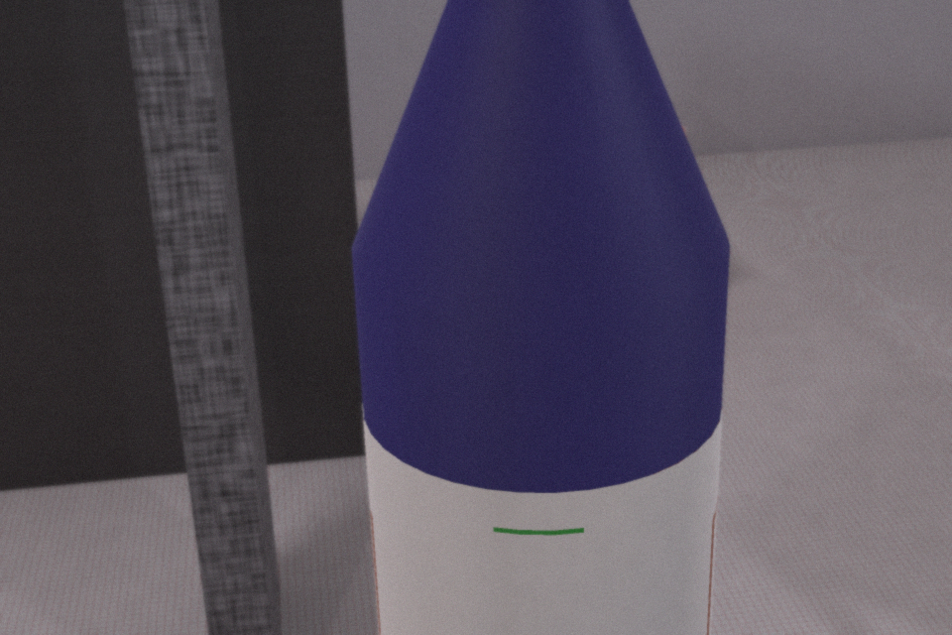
What's the z-distance of point (720, 264) from the camera? Tell me briefly. -> Roughly 269 millimeters.
From this vantage point, how far off is point (542, 84)? Tell me briefly. -> It's roughly 249 millimeters from the lens.
Which of point (923, 503) or point (405, 235) is the shorter distance from the camera? Tell me briefly. -> Point (405, 235) is closer to the camera.
Need to know if point (799, 182) is further from the camera than point (113, 424). (Y/N) -> Y
